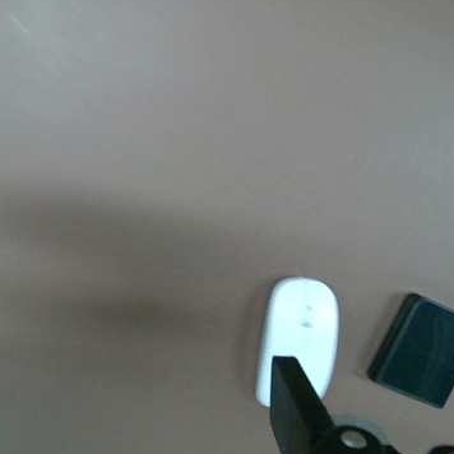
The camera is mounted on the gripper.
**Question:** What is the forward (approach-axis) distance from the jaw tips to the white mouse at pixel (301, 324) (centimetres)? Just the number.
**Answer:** 22.6

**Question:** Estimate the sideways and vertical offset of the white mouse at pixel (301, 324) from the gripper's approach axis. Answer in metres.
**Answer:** right 0.126; down 0.074

